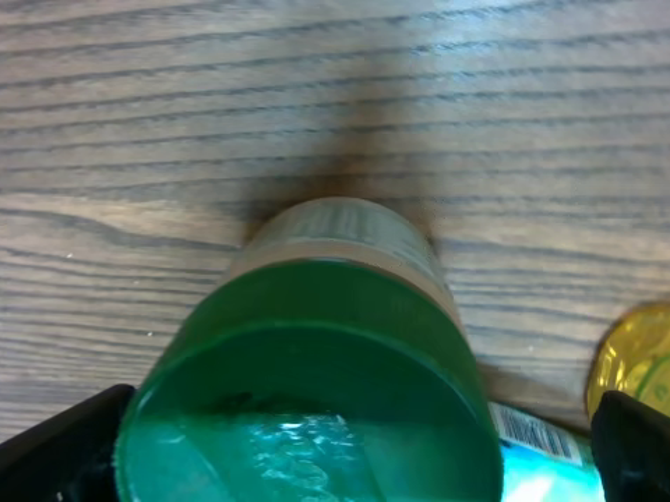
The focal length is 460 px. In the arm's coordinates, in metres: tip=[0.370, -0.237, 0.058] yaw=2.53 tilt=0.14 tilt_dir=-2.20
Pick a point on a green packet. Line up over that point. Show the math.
Green packet: pixel (552, 473)
Where the gripper would land: (361, 412)
Gap right in the picture ≈ 0.063 m
Gap up in the picture ≈ -0.055 m
Picture right, in the arm's axes = (cos(yaw), sin(yaw)) = (cos(2.53), sin(2.53)) = (-0.819, 0.574)
Picture up, in the arm's axes = (-sin(yaw), cos(yaw)) = (-0.574, -0.819)
Move = gap right * picture right + gap up * picture up = 0.063 * (-0.819, 0.574) + (-0.055) * (-0.574, -0.819) = (-0.020, 0.081) m
Goal = tip + move = (0.370, -0.237) + (-0.020, 0.081) = (0.350, -0.156) m
Length of the move = sqrt((-0.020)^2 + 0.081^2) = 0.083 m
Lined up before moving (within 0.02 m)? 0.083 >= 0.02, so no
